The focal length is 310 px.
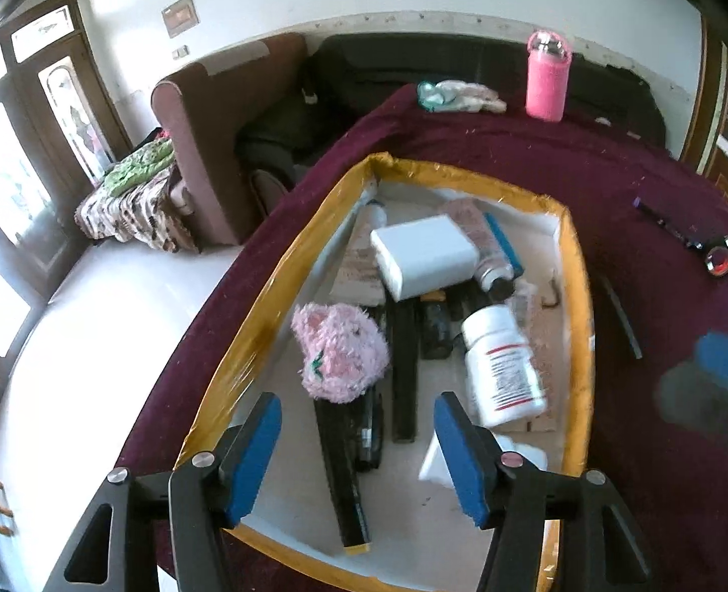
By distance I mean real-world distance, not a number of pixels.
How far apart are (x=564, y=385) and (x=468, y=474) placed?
0.412 feet

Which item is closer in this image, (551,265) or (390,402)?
(390,402)

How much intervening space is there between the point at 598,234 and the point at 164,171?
6.014 ft

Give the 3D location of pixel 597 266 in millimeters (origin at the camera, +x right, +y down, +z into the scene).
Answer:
(214, -32, 223)

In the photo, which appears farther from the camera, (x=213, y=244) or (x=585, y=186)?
(x=213, y=244)

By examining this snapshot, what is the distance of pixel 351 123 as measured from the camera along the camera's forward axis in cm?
138.4

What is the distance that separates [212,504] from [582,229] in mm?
350

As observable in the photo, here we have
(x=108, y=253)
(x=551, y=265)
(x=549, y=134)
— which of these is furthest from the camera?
(x=108, y=253)

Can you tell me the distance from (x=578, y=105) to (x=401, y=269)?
5.253 feet

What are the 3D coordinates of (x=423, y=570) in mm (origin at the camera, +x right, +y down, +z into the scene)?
(32, 135, 106)

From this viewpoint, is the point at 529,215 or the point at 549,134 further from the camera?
the point at 549,134

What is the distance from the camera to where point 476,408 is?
0.485 ft

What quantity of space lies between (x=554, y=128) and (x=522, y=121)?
64mm

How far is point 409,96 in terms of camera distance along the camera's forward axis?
0.514 m

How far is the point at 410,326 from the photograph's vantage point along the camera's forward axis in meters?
0.184

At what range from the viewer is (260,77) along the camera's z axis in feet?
3.624

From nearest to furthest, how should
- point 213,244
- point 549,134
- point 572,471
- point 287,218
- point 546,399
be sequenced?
point 572,471, point 546,399, point 287,218, point 549,134, point 213,244

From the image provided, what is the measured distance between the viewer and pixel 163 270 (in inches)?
55.88

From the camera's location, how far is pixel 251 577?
0.101m

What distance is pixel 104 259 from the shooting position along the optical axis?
5.342ft

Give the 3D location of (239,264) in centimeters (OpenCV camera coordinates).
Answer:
(-10.6, -2.9, 25.0)

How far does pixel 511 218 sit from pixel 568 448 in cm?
20.1

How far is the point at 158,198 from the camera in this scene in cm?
123.1
